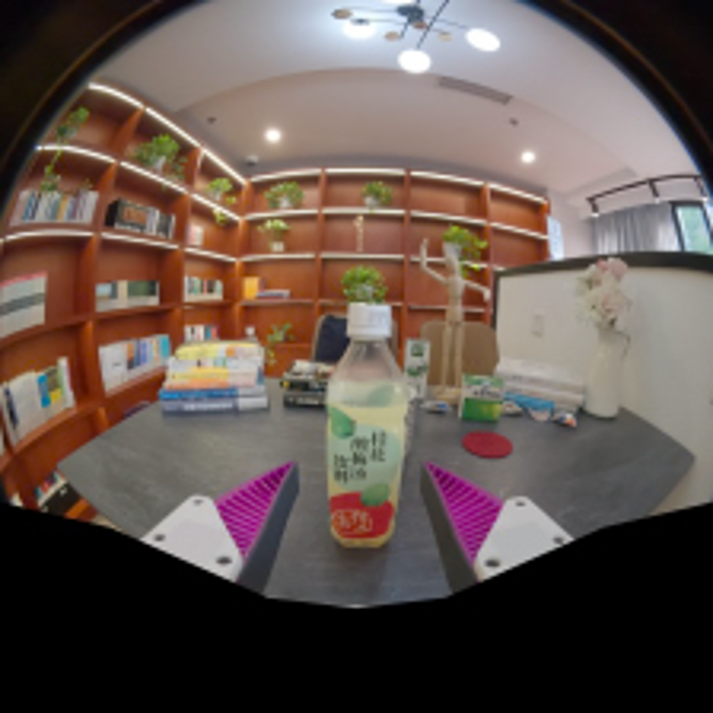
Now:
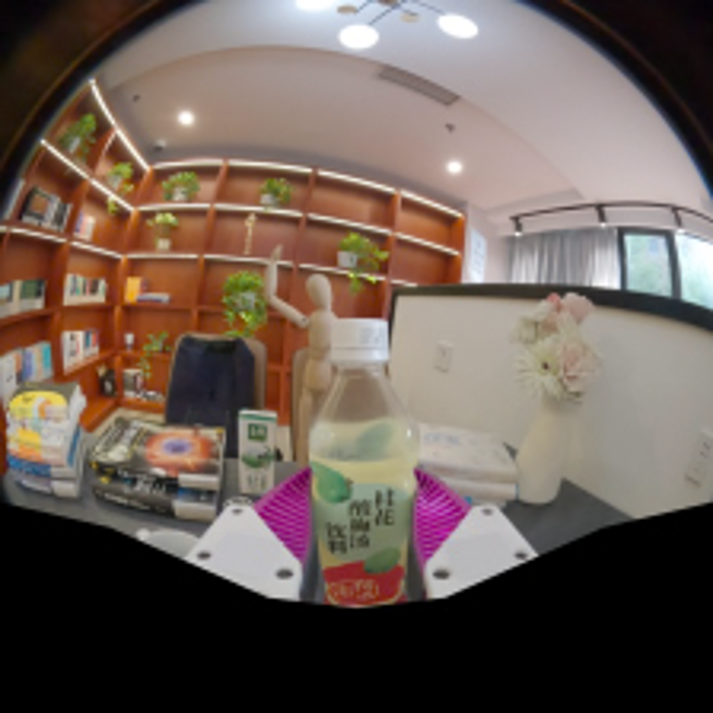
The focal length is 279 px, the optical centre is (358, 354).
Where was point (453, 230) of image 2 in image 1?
[540, 216]
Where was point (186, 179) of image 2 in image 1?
[288, 189]
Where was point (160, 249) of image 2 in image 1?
[275, 252]
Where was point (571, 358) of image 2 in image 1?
[607, 297]
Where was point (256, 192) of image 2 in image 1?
[358, 195]
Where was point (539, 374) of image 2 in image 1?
[589, 311]
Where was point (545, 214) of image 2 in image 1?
[613, 194]
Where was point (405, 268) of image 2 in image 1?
[504, 255]
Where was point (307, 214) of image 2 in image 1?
[409, 212]
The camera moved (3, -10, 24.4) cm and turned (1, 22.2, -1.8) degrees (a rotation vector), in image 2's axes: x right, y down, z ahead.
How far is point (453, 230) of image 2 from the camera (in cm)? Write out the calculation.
Match in image 1: (540, 216)
Lens distortion: too large to triangulate
Depth by eye ≈ 263.0 cm
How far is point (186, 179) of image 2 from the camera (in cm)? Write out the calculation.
Match in image 1: (288, 189)
Lens distortion: too large to triangulate
Depth by eye ≈ 158.4 cm
